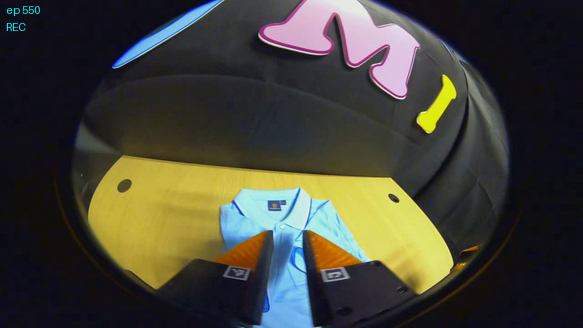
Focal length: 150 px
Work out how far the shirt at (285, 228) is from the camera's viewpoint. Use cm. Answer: 24.1 centimetres
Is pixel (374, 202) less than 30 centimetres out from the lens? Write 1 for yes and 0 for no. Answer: 0
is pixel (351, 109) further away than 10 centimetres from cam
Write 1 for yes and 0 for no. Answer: 1
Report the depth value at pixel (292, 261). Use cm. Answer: 18.5 centimetres
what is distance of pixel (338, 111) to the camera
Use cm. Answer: 25.6 centimetres
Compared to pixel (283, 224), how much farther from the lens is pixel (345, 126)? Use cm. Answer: 4.2 centimetres
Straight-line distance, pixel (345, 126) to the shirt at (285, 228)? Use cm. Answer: 26.2 centimetres
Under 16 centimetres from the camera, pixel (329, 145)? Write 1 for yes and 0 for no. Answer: 0
